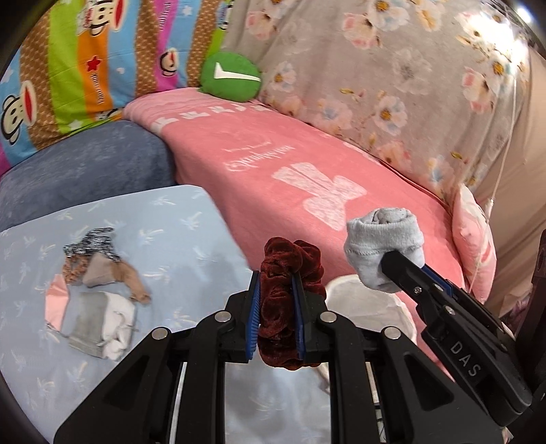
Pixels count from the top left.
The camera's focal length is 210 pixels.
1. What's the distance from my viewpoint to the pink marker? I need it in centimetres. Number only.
Not in the image
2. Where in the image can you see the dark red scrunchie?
(287,301)
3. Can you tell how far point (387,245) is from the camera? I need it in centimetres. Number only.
13.2
